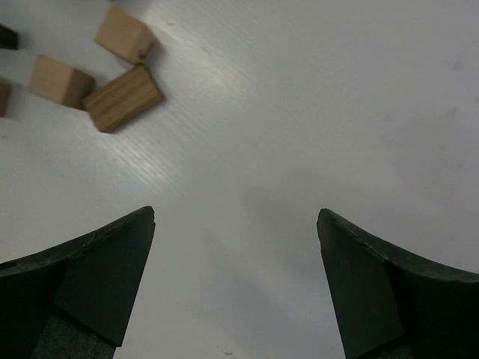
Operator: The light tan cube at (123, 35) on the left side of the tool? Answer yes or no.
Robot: yes
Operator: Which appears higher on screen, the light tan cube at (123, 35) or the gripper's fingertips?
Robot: the light tan cube at (123, 35)
